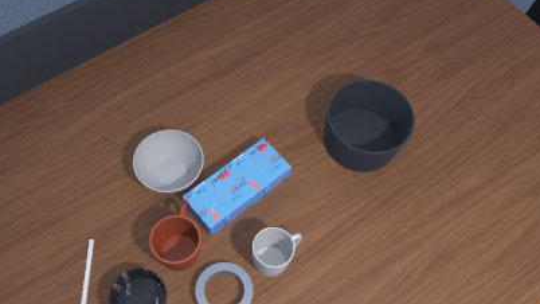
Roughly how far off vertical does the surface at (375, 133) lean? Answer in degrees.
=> 90 degrees
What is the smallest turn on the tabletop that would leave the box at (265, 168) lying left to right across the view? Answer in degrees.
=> 41 degrees
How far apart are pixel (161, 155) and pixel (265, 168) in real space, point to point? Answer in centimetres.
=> 23 centimetres
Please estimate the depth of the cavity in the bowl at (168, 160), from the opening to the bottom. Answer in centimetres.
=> 5 centimetres
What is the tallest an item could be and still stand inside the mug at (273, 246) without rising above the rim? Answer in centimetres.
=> 9 centimetres
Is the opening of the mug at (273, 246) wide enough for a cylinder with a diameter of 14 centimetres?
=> nope
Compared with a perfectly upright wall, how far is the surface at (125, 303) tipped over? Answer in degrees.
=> 88 degrees
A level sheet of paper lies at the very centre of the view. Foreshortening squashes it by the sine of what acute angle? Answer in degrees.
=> 61 degrees
